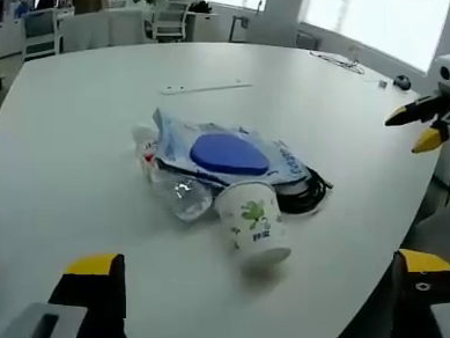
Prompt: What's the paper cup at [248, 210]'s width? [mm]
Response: Probably around 59 millimetres.

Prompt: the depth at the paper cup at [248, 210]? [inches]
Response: About 9.5 inches from the camera.

